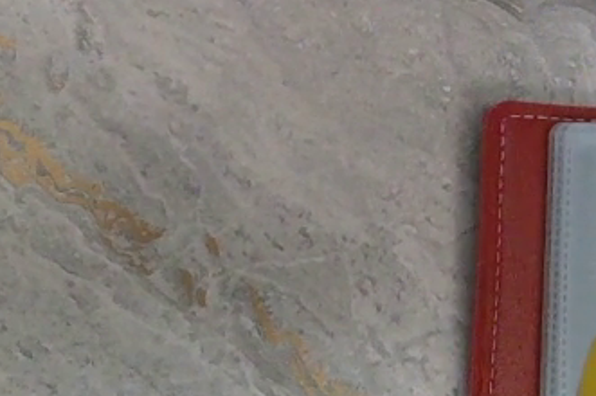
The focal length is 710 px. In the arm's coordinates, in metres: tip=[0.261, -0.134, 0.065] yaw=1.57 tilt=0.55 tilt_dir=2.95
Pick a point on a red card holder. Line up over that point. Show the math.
Red card holder: at (515, 135)
Going straight down, the gripper lands at: (199, 305)
Error right in the picture ≈ 0.065 m
Error up in the picture ≈ 0.034 m
Picture right, in the arm's axes = (cos(yaw), sin(yaw)) = (cos(1.57), sin(1.57)) = (0.001, 1.000)
Picture up, in the arm's axes = (-sin(yaw), cos(yaw)) = (-1.000, 0.001)
Move = error right × picture right + error up × picture up = 0.065 × (0.001, 1.000) + 0.034 × (-1.000, 0.001) = (-0.034, 0.065) m
New position = tip + move = (0.261, -0.134) + (-0.034, 0.065) = (0.227, -0.069) m
Length of the move = √((-0.034)² + 0.065²) = 0.073 m
Lined up before the move (within 0.02 m)? 0.073 ≥ 0.02, so no
